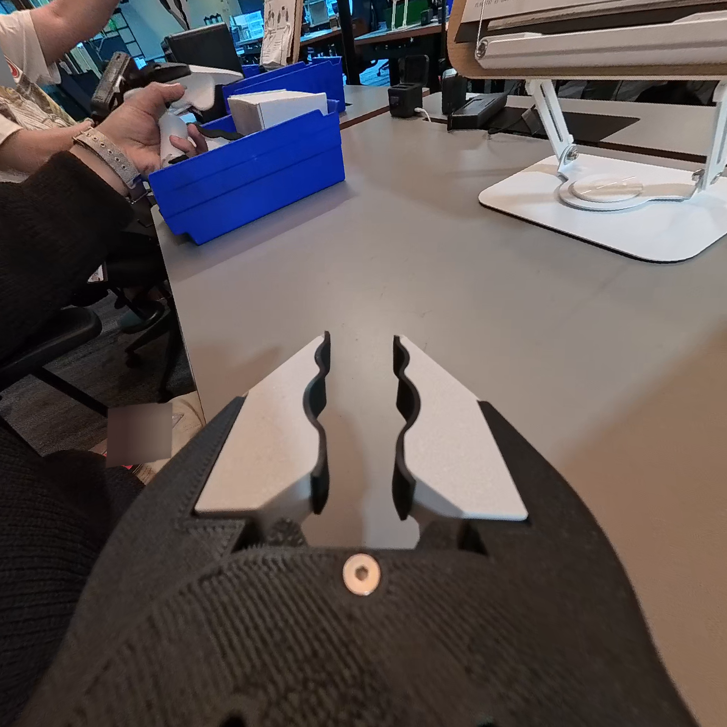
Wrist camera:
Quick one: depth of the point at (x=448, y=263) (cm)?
Around 31.3 centimetres.
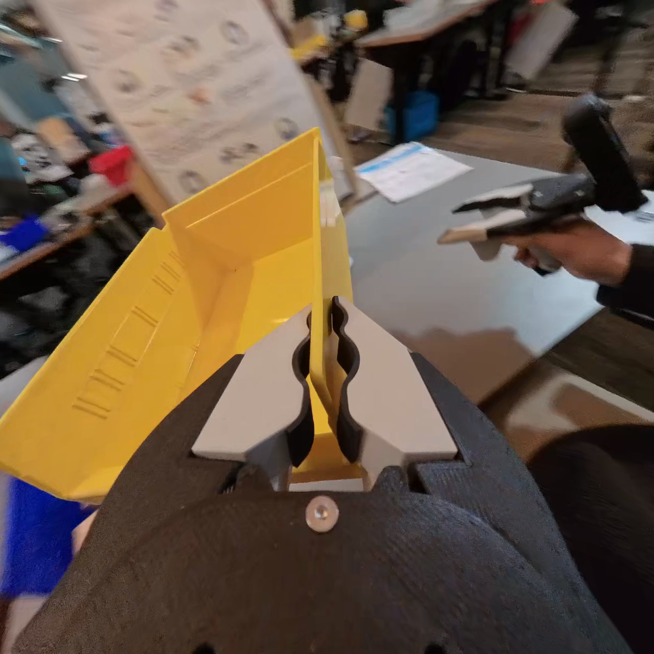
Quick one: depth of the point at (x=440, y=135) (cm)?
Around 249.7 centimetres.
